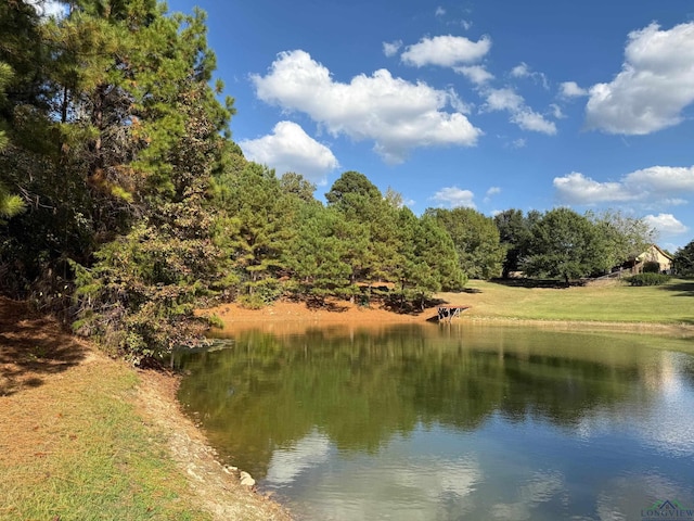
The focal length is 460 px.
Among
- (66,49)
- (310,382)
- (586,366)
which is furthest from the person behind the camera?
(586,366)

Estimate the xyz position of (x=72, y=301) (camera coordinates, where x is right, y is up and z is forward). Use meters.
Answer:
(-9.74, -1.44, 16.45)

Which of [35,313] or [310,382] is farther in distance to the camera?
[310,382]

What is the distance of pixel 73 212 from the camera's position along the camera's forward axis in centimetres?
1543

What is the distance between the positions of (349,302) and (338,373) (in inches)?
1144

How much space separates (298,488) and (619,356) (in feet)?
77.3

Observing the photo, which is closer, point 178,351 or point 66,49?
point 66,49

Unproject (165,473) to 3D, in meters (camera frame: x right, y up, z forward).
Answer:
(-3.15, -3.69, 8.04)

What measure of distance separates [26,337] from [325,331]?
25.9 m

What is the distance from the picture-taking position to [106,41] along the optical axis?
35.9ft

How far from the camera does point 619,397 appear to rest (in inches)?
688

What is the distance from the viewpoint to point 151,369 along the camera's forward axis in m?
17.9

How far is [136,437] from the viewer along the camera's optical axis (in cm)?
923

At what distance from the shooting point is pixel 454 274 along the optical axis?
47844 mm

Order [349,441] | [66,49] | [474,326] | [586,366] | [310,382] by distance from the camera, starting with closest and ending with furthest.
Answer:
[66,49], [349,441], [310,382], [586,366], [474,326]

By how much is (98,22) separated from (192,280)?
8905 millimetres

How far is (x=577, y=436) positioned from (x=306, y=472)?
8.00 metres

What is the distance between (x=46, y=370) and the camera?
1170 centimetres

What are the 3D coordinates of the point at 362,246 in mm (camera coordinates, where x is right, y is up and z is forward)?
(1607, 1385, 47438)

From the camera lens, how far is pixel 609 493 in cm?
955

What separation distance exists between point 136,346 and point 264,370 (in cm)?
698

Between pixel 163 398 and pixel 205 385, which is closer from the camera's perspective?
pixel 163 398

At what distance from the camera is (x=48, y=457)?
7.20 metres
